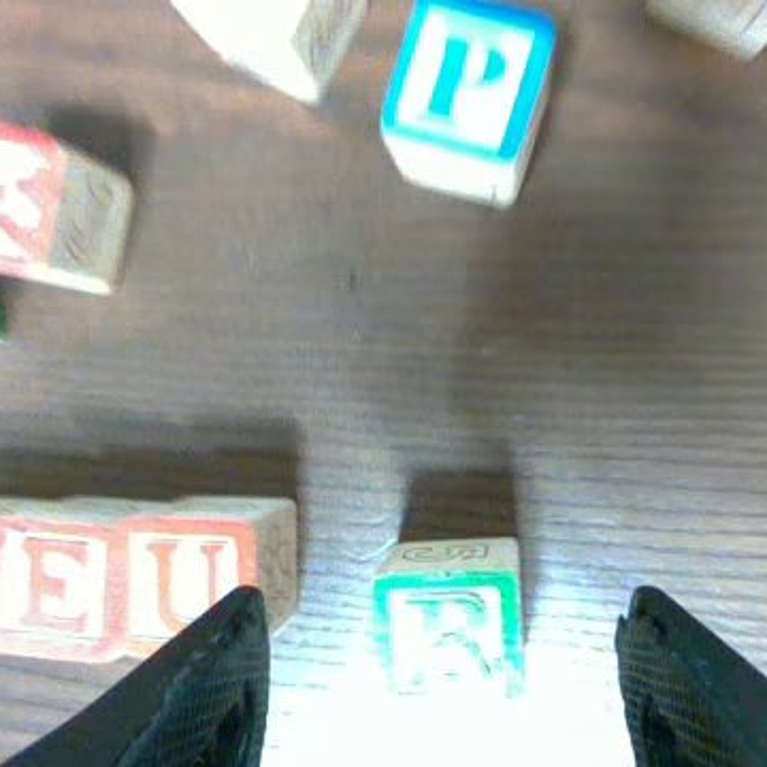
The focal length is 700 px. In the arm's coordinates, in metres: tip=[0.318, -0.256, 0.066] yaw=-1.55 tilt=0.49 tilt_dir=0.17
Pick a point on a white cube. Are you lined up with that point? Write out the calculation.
White cube: at (284, 39)
Where the gripper would land: (453, 545)
Offset right in the picture ≈ -0.037 m
Offset up in the picture ≈ 0.108 m
Picture right, in the arm's axes = (cos(yaw), sin(yaw)) = (cos(-1.55), sin(-1.55)) = (0.021, -1.000)
Picture up, in the arm's axes = (-sin(yaw), cos(yaw)) = (1.000, 0.021)
Move = offset right × picture right + offset up × picture up = -0.037 × (0.021, -1.000) + 0.108 × (1.000, 0.021) = (0.107, 0.039) m
Target = tip + move = (0.318, -0.256) + (0.107, 0.039) = (0.425, -0.217) m
Length of the move = √(0.107² + 0.039²) = 0.114 m
Lined up (within 0.02 m)? 0.114 ≥ 0.02, so no
